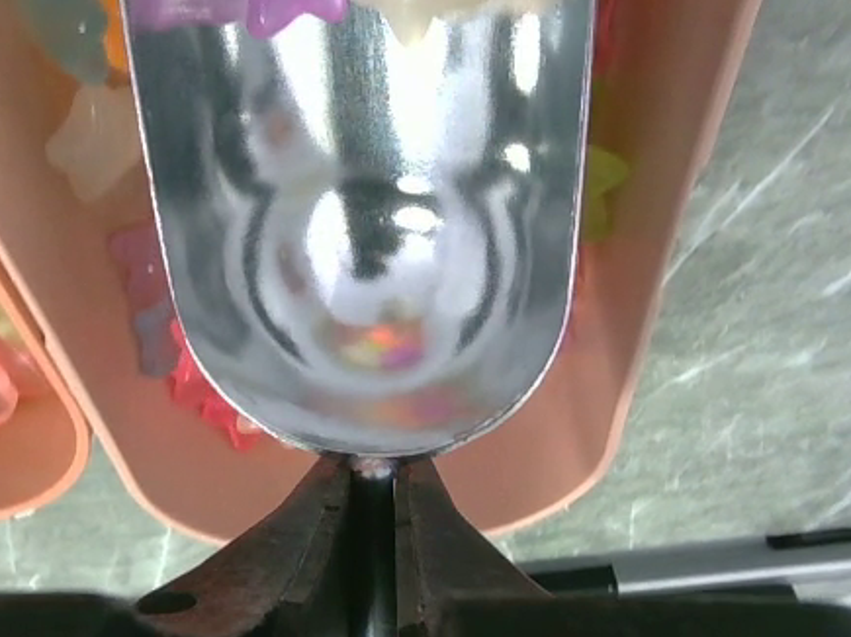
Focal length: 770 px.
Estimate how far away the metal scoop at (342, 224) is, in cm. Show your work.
Real span ≈ 6.1 cm
Endpoints: (332, 452), (352, 5)
Span in pixels = √((352 − 332)² + (452 − 5)²) = 447 px
Depth = focal length × real span / span in pixels = 770 × 6.1 / 447 = 10.5 cm
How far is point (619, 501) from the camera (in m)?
0.268
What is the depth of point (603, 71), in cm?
12.8
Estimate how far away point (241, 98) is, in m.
0.092
